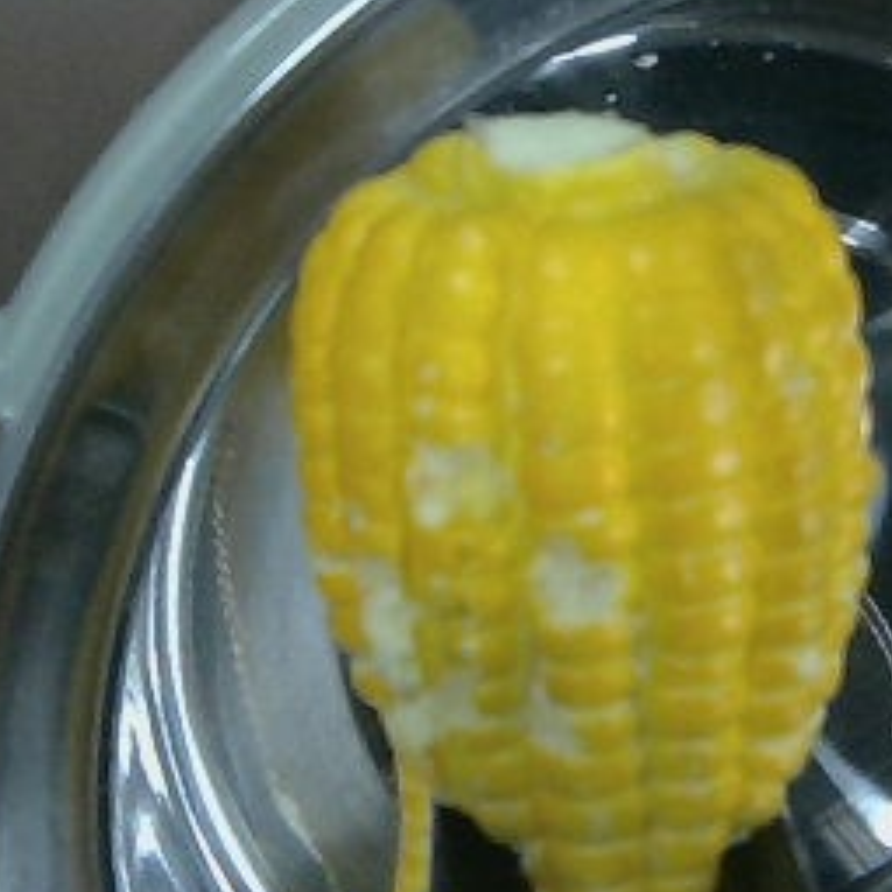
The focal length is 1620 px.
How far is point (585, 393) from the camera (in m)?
0.131
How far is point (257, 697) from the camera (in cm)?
25.7
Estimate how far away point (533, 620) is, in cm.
13.5
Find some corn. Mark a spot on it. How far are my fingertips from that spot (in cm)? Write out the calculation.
Where the fingertips would meet: at (596, 854), depth ≈ 16.0 cm
Corn: at (589, 466), depth ≈ 13.1 cm
Forward = object depth - fingertip depth = 13.1 - 16.0 = -2.9 cm
Right of the fingertips ≈ -0.3 cm
Down from the fingertips ≈ -4.2 cm
Straight-line distance = √(forward² + right² + down²) = √((-2.9)² + (-0.3)² + (-4.2)²) = 5.1 cm
